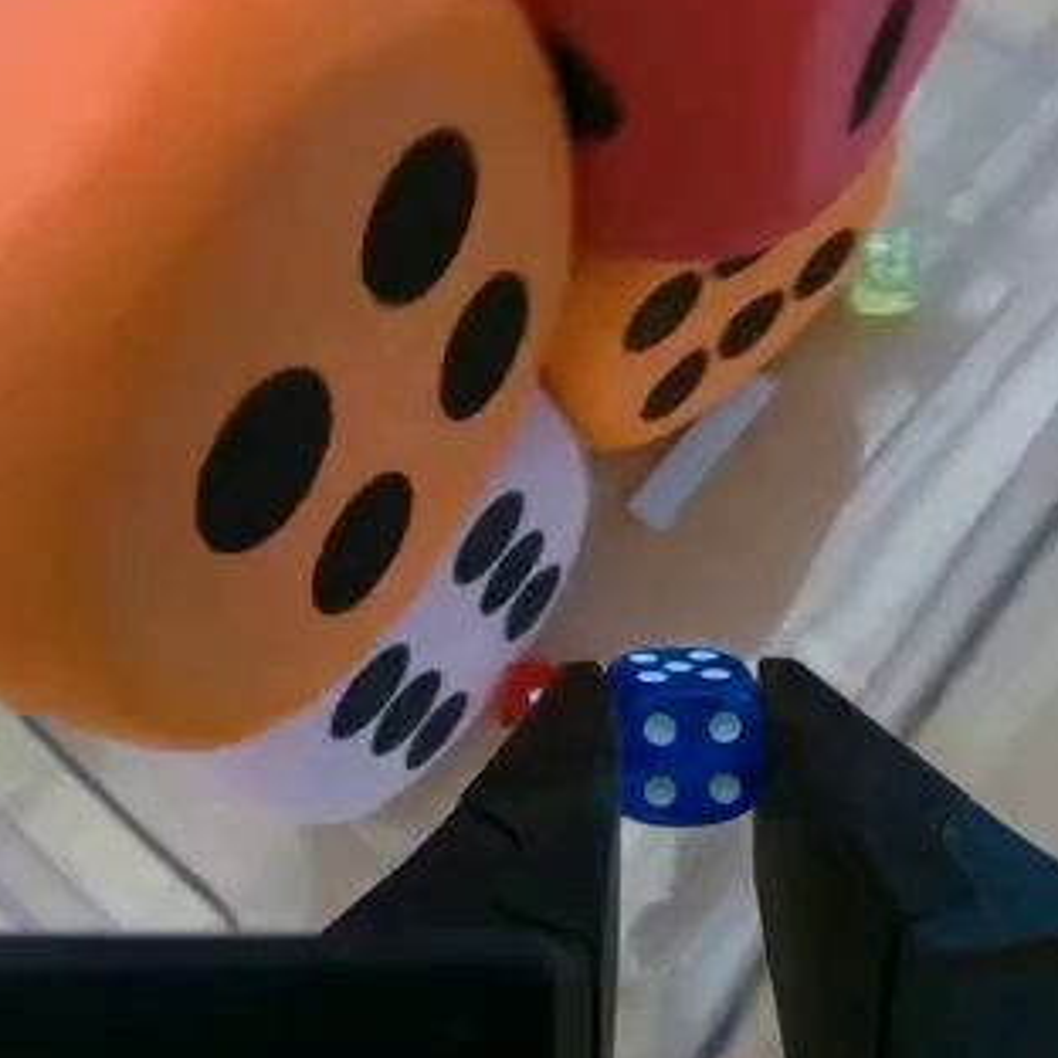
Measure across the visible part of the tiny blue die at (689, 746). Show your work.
True span ≈ 1.6 cm
Opposite edges: (680, 649), (698, 825)
Span in the image = sqrt((698 - 680)^2 + (825 - 649)^2) = 177 px
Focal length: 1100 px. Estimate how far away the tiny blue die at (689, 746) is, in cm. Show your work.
Distance = focal length * true span / span in the image = 1100 * 1.6 / 177 = 9.9 cm
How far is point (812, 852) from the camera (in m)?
0.07
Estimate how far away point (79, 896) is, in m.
0.23
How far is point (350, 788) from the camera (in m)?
0.18
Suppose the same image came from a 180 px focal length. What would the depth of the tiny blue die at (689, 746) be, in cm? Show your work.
Distance = focal length * true span / span in the image = 180 * 1.6 / 177 = 1.6 cm
